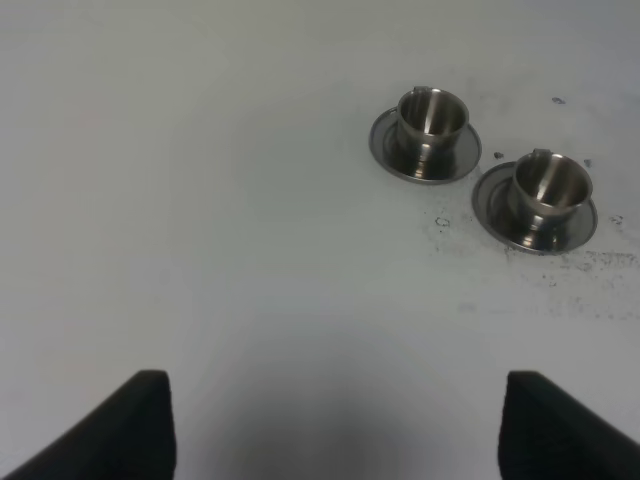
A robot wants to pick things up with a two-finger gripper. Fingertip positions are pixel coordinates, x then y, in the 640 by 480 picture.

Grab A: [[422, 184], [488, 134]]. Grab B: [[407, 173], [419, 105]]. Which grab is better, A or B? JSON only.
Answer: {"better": "B", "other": "slips"}

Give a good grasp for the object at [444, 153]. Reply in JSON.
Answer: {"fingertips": [[375, 132], [471, 154]]}

